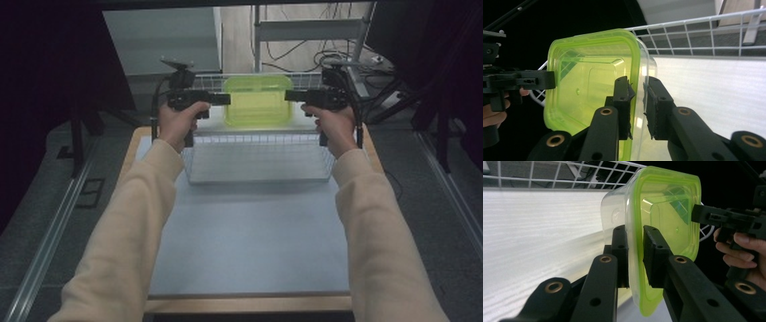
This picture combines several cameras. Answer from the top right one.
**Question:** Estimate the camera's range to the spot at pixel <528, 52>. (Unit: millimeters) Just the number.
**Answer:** 1039

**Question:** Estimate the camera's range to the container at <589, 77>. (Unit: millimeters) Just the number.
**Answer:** 189

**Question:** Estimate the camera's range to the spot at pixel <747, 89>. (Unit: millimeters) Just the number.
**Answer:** 141

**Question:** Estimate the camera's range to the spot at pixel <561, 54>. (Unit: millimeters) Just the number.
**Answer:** 200

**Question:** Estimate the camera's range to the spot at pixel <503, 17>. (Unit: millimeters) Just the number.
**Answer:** 923

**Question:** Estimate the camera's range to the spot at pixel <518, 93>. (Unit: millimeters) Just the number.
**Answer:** 213

